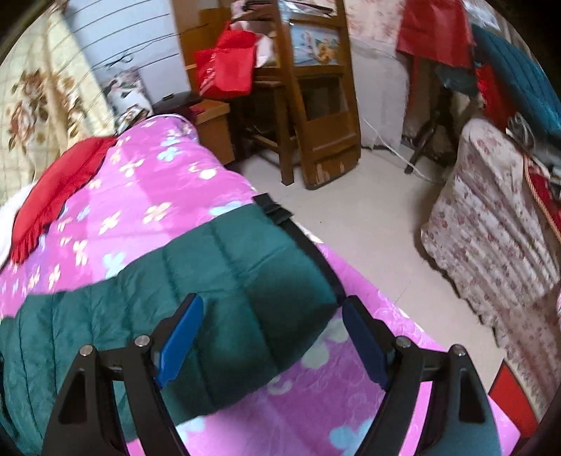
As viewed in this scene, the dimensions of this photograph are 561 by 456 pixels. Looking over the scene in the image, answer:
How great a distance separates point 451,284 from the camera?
1.806 feet

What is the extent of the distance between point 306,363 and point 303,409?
32 millimetres

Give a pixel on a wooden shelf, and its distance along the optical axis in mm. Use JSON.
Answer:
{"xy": [316, 105], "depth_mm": 804}

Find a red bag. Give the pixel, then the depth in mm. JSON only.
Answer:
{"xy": [224, 70], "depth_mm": 574}

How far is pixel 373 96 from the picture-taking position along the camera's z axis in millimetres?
850

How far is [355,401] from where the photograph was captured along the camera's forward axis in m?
0.10

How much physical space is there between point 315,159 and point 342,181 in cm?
21.3

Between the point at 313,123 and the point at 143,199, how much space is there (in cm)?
67.8

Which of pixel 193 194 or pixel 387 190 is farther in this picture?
pixel 387 190

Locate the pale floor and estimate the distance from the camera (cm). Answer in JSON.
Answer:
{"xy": [368, 210], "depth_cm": 80.5}

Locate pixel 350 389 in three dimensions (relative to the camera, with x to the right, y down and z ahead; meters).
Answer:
(0.051, 0.096, 0.107)

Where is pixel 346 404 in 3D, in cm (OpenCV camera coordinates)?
(4.8, 10.4, 10.1)

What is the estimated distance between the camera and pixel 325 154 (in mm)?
793

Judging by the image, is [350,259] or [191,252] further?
[350,259]

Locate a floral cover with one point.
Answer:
(491, 217)

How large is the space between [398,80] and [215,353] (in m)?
1.28

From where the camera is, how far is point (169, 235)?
0.20 meters

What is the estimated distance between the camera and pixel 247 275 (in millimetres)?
138

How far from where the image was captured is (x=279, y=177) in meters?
0.98

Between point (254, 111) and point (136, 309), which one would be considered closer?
point (136, 309)

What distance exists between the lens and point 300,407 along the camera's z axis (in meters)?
0.10
